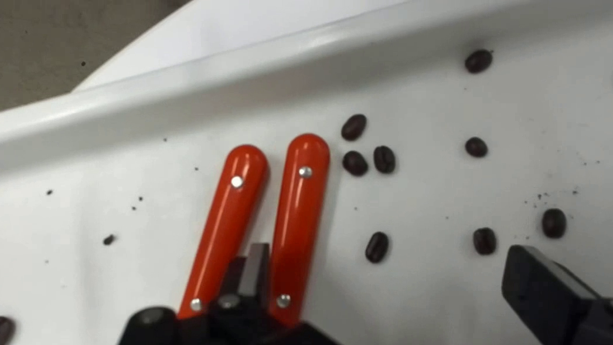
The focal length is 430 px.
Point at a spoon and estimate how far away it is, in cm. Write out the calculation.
Location: (226, 229)
Edge pixels: (204, 228), (243, 240)
Apparent span = sqrt((243 - 204)^2 + (240 - 228)^2) = 41 px
Physical span: about 1.6 cm
Distance = focal length * physical span / apparent span = 430 * 1.6 / 41 = 16.8 cm
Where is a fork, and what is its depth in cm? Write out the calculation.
Location: (299, 223)
Edge pixels: (275, 226), (317, 233)
Apparent span = sqrt((317 - 275)^2 + (233 - 226)^2) = 43 px
Physical span: about 1.7 cm
Distance = focal length * physical span / apparent span = 430 * 1.7 / 43 = 17.0 cm
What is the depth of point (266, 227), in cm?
17.5
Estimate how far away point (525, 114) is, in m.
0.171
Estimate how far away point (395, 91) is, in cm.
17.7
